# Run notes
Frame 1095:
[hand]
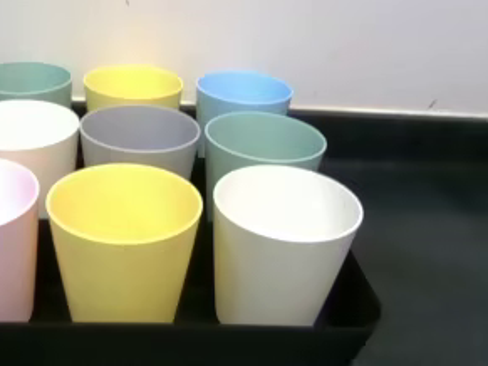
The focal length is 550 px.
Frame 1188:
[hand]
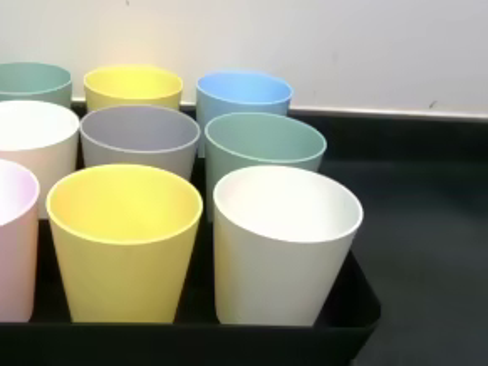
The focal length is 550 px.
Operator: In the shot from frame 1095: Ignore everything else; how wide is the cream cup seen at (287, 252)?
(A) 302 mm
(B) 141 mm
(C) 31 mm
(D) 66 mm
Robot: D
